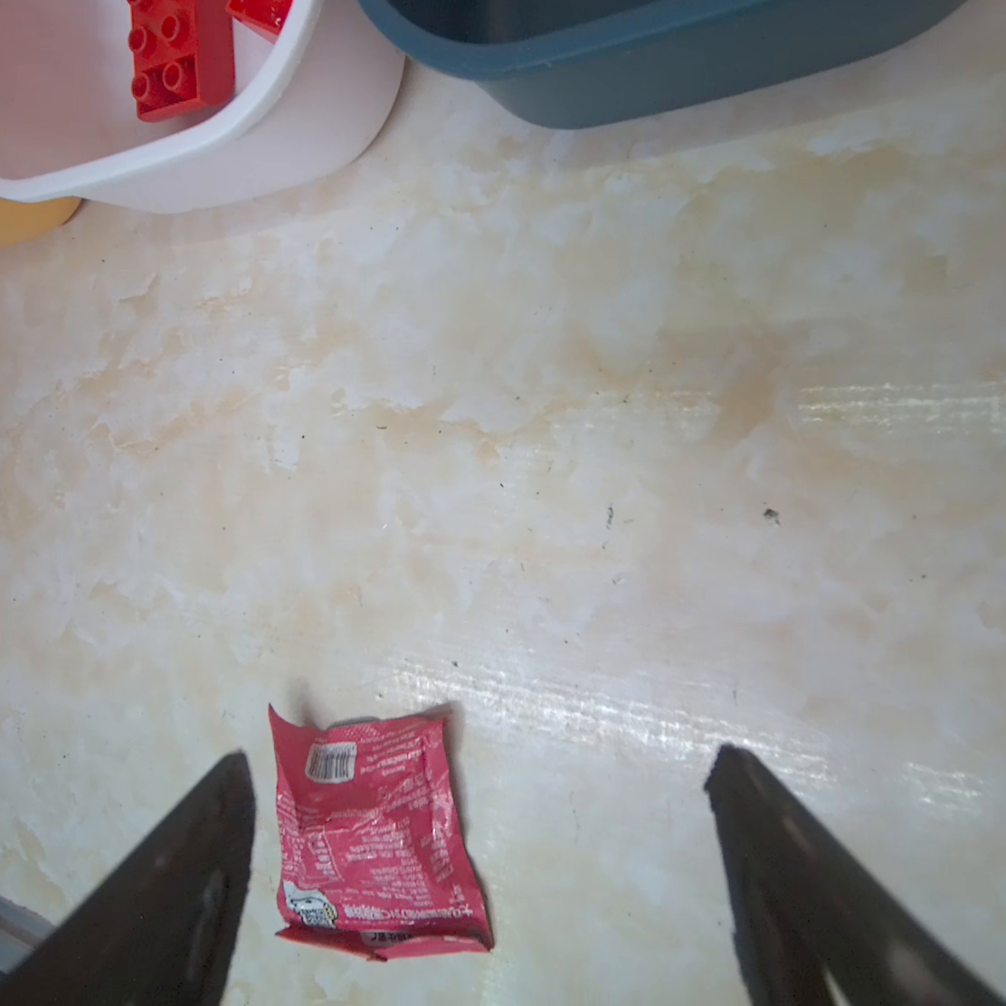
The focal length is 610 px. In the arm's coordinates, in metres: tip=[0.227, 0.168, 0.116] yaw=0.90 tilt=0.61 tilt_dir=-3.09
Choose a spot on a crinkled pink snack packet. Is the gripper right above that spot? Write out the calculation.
Crinkled pink snack packet: pixel (377, 833)
Where the gripper would land: (618, 603)
Gap right in the picture ≈ -0.078 m
Gap up in the picture ≈ -0.077 m
Picture right, in the arm's axes = (cos(yaw), sin(yaw)) = (cos(0.90), sin(0.90)) = (0.622, 0.783)
Picture up, in the arm's axes = (-sin(yaw), cos(yaw)) = (-0.783, 0.622)
Move = gap right × picture right + gap up × picture up = -0.078 × (0.622, 0.783) + (-0.077) × (-0.783, 0.622) = (0.012, -0.109) m
New position = tip + move = (0.227, 0.168) + (0.012, -0.109) = (0.239, 0.059) m
Distance to move = √(0.012² + (-0.109)²) = 0.110 m
Lined up (within 0.02 m)? 0.110 ≥ 0.02, so no
